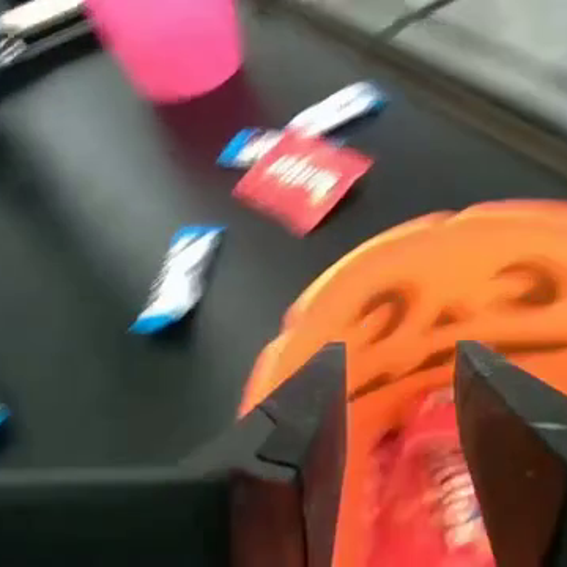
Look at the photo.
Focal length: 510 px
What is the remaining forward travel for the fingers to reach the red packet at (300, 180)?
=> Still 313mm.
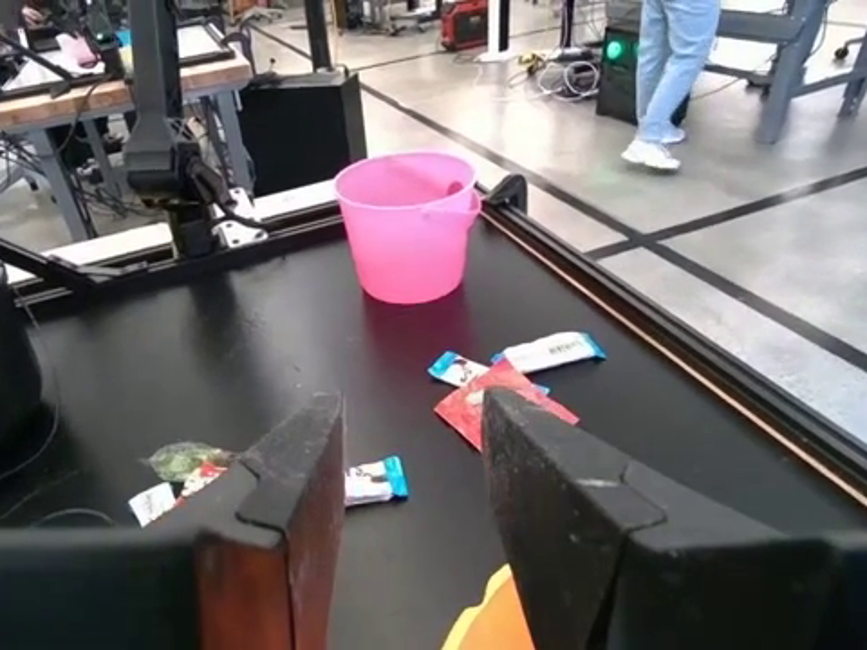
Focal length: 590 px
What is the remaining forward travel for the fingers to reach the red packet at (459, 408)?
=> Still 318mm.
